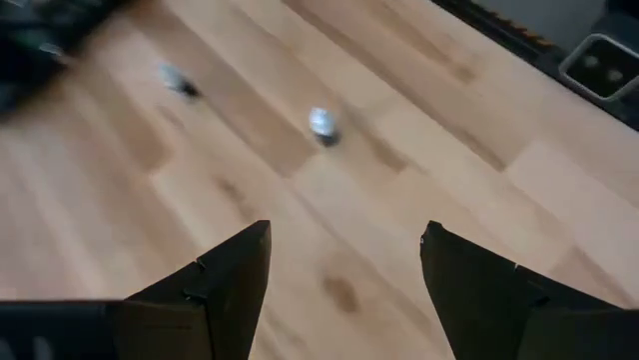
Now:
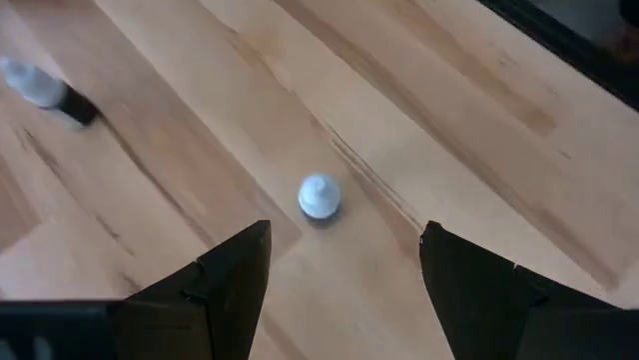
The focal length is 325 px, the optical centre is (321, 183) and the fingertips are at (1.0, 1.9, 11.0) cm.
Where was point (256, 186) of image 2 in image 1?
[292, 127]
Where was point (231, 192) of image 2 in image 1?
[278, 131]
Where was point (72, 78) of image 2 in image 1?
[181, 72]
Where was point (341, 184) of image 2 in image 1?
[340, 121]
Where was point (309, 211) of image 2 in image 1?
[319, 130]
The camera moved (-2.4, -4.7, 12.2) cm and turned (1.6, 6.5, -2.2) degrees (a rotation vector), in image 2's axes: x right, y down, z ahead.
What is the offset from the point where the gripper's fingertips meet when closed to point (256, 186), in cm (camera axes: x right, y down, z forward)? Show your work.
Match in image 1: (292, 127)
Lens distortion: small
With the camera's turn undone = (292, 127) rotated by (-1.6, -6.5, 2.2) degrees = (257, 134)
Shift in y = 134 - 186 = -52 px
Pixels from centre = 134 - 183 = -49 px
Depth = (focal length * move down - pixels from centre * move ahead) / shift = (325 * (-4.7) - (-49) * 12.2) / (-52) = (-1527.5 - (-597.8)) / (-52) = -929.7 / (-52) = 17.9 cm
Right of the camera = (x - centre x) * depth / focal length = (256 - 321) * 17.9 / 325 = -3.6 cm
Down from the camera = (y - centre y) * depth / focal length = (186 - 183) * 17.9 / 325 = 0.2 cm
Offset = (right, down, depth) - fingertips = (-3.6, 0.2, 17.9) - (1.0, 1.9, 11.0) = (-4.6, -1.7, 6.9) cm
Between the fingers? no
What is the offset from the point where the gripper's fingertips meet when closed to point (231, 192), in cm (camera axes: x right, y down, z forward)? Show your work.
Match in image 1: (278, 131)
Lens distortion: small
With the camera's turn undone = (278, 131) rotated by (-1.6, -6.5, 2.2) degrees = (242, 137)
Shift in y = 137 - 192 = -55 px
Pixels from centre = 137 - 183 = -46 px
Depth = (focal length * move down - pixels from centre * move ahead) / shift = (325 * (-4.7) - (-46) * 12.2) / (-55) = (-1527.5 - (-561.2)) / (-55) = -966.3 / (-55) = 17.6 cm
Right of the camera = (x - centre x) * depth / focal length = (231 - 321) * 17.6 / 325 = -4.9 cm
Down from the camera = (y - centre y) * depth / focal length = (192 - 183) * 17.6 / 325 = 0.5 cm
Offset = (right, down, depth) - fingertips = (-4.9, 0.5, 17.6) - (1.0, 1.9, 11.0) = (-5.9, -1.4, 6.6) cm
Between the fingers? no
